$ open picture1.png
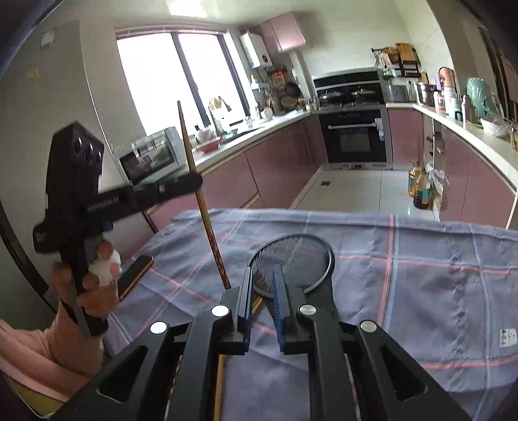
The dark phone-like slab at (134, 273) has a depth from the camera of 42 centimeters.
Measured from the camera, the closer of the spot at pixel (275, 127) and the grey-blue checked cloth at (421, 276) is the grey-blue checked cloth at (421, 276).
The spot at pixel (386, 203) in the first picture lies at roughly 149 centimeters from the camera.
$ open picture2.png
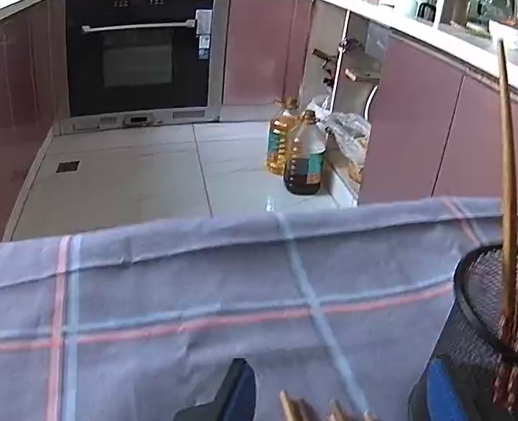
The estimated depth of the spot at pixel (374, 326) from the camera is 28 centimeters.
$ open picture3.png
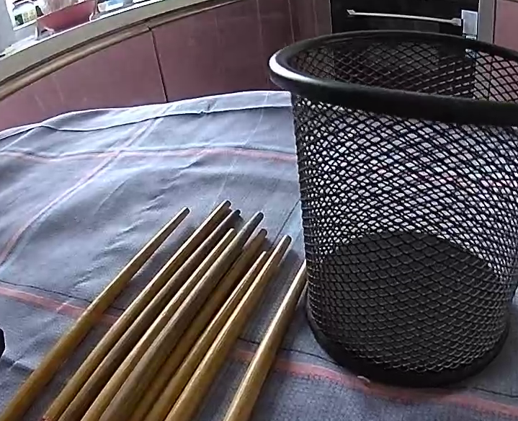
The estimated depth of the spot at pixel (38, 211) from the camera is 28 centimeters.
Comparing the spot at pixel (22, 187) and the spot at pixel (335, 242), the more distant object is the spot at pixel (22, 187).
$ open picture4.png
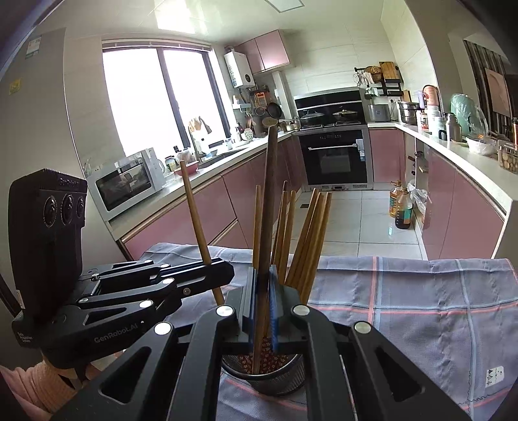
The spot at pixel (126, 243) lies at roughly 67 centimeters from the camera.
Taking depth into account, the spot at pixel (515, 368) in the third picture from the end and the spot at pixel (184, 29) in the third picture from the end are 227 centimeters apart.
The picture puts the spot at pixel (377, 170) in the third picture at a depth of 10 centimeters.
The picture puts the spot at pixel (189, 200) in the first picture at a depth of 90 centimeters.
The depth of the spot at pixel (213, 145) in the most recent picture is 185 centimeters.
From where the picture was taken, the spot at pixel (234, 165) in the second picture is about 206 centimeters away.
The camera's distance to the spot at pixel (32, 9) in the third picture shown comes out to 129 centimeters.
